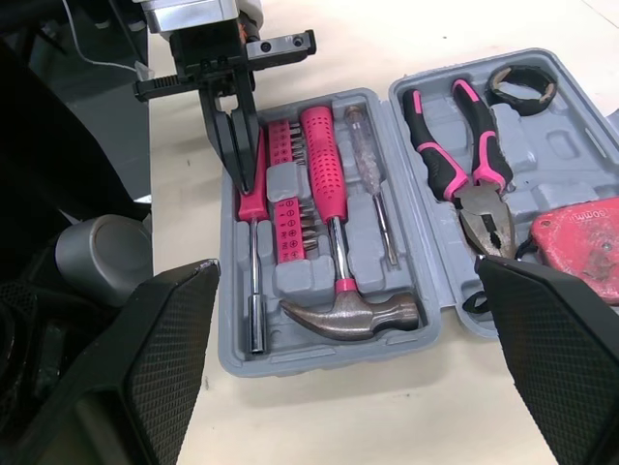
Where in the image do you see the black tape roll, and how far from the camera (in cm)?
(522, 83), 26.8 cm

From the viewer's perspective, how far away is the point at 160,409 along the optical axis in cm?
6.4

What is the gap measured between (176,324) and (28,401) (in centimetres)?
23.4

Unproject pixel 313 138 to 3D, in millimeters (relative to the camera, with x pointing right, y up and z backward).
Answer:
(0, 66, -269)

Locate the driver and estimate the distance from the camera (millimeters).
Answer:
(252, 271), 228 millimeters

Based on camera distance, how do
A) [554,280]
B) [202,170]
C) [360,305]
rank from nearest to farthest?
[554,280]
[360,305]
[202,170]

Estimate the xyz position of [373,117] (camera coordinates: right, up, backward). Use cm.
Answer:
(4.1, 7.9, -26.3)

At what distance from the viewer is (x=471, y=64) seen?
273mm

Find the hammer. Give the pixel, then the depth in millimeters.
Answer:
(329,224), 233 millimeters

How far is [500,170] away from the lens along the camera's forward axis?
0.226m

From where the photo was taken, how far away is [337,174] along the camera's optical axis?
24.8cm

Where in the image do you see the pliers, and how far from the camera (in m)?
(476, 183), 0.229 m

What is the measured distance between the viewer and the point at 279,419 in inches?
7.43

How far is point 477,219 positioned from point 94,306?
306 millimetres

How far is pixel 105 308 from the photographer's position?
334 millimetres

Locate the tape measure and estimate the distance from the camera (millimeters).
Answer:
(580, 242), 194 millimeters

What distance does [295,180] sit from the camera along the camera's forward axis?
251 millimetres

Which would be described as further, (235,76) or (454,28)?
(454,28)

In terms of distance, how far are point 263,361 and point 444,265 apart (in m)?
0.108

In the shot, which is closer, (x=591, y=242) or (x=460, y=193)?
(x=591, y=242)

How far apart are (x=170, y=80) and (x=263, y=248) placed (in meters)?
0.125

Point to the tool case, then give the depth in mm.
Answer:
(566, 146), 235 mm

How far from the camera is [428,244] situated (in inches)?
8.36
